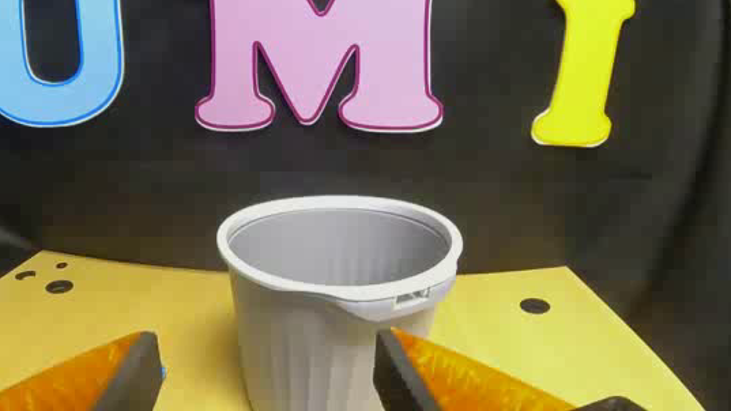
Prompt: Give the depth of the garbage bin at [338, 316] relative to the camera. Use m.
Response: 0.299 m

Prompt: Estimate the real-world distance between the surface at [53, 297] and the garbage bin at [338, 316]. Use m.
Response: 0.596 m

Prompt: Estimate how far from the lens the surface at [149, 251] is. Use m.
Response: 0.716 m

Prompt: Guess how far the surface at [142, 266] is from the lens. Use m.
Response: 0.745 m

